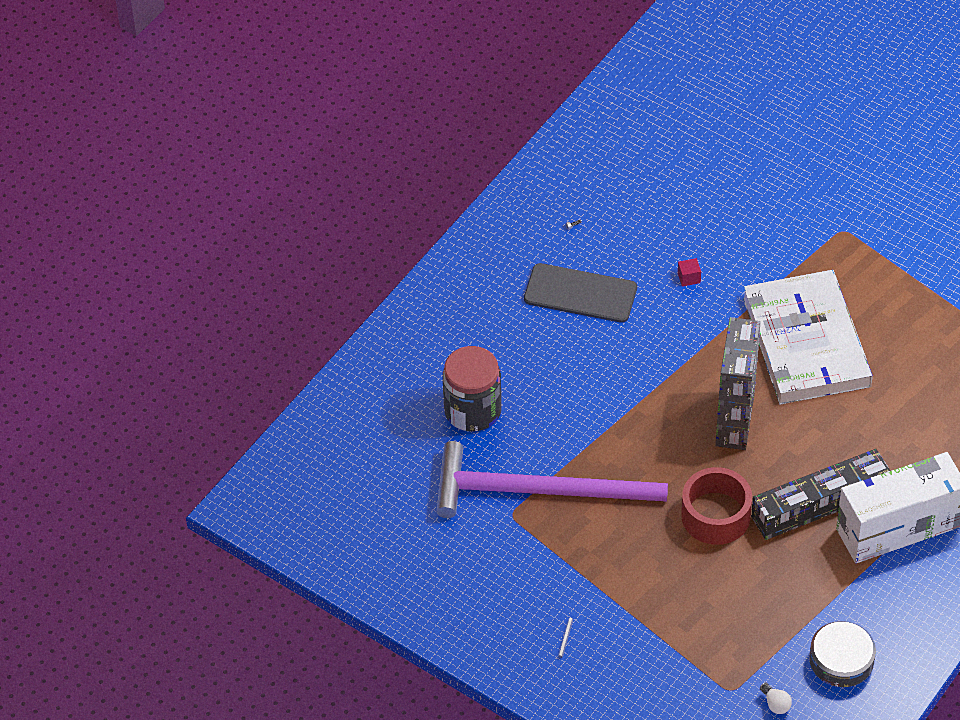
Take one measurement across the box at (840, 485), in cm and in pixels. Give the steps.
True span ≈ 19.8 cm
Endpoints: (753, 520), (888, 467)
Span in the image = √((888 - 753)² + (520 - 467)²) = 145 px
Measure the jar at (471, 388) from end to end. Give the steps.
True span ≈ 11.9 cm
Endpoints: (470, 346), (473, 430)
Span in the image = √((473 - 470)² + (430 - 346)²) = 84 px
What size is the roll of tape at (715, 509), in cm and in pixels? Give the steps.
True span ≈ 10.6 cm
Endpoints: (714, 544), (718, 467)
Span in the image = √((718 - 714)² + (544 - 467)²) = 77 px
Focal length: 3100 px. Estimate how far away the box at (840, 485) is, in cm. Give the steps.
Distance from the camera = focal length × true span / span in the image = 3100 × 19.8 / 145 = 423.3 cm
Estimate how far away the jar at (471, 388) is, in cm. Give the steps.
Distance from the camera = focal length × true span / span in the image = 3100 × 11.9 / 84 = 439.2 cm
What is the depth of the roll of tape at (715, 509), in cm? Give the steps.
Distance from the camera = focal length × true span / span in the image = 3100 × 10.6 / 77 = 426.8 cm
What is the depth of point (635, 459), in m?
4.277
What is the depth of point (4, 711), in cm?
512.4
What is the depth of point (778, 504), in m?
4.166
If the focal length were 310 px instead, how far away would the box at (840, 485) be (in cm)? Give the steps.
Distance from the camera = focal length × true span / span in the image = 310 × 19.8 / 145 = 42.3 cm
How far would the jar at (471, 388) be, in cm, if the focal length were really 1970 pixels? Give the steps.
Distance from the camera = focal length × true span / span in the image = 1970 × 11.9 / 84 = 279.1 cm
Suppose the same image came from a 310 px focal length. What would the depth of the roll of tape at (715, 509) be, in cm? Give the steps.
Distance from the camera = focal length × true span / span in the image = 310 × 10.6 / 77 = 42.7 cm
